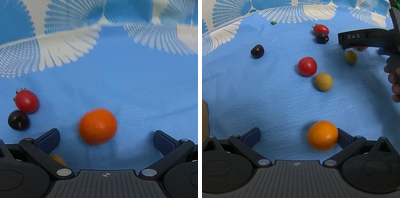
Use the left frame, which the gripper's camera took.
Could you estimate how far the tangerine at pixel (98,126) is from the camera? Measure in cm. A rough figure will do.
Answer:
12 cm
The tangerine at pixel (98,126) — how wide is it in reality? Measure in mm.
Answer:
36 mm
